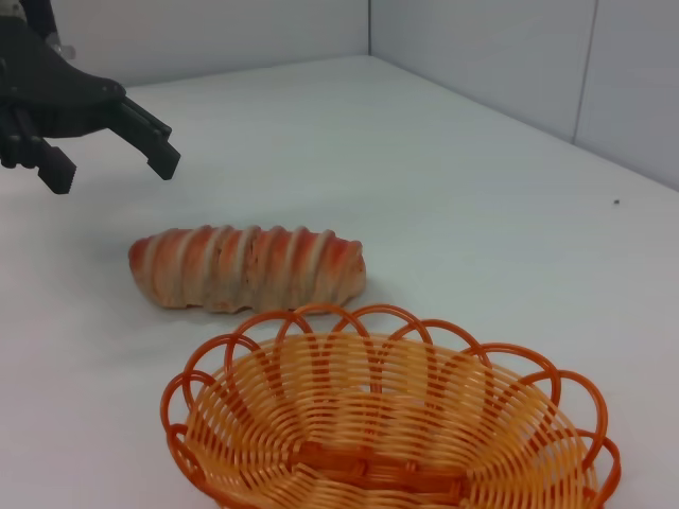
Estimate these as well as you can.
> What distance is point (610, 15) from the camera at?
~0.545 m.
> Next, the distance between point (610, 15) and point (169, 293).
~0.428 m.
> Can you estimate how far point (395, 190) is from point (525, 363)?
~0.233 m.
